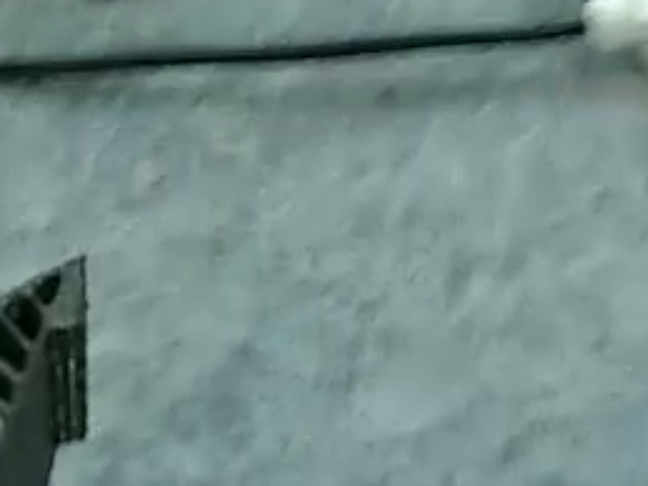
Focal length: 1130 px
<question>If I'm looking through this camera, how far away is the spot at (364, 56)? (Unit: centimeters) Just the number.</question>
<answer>24</answer>
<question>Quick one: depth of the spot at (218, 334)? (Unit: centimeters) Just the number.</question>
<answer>22</answer>
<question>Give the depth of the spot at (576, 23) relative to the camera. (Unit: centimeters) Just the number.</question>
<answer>23</answer>
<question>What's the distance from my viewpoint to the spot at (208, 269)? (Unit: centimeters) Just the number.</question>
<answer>22</answer>
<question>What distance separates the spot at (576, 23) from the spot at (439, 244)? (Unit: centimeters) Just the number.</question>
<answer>5</answer>
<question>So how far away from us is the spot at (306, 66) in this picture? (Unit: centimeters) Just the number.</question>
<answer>24</answer>
